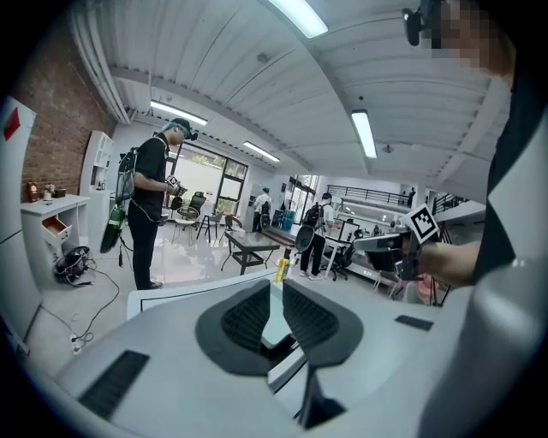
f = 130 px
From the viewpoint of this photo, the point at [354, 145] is 2.25m away.
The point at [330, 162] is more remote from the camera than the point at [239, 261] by 1.73m.
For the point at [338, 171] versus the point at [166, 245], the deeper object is the point at [338, 171].
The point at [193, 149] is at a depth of 3.34m.
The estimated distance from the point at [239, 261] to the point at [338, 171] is 3.75m.
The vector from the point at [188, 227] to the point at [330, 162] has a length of 4.46m.
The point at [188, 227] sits 3.18m from the camera.
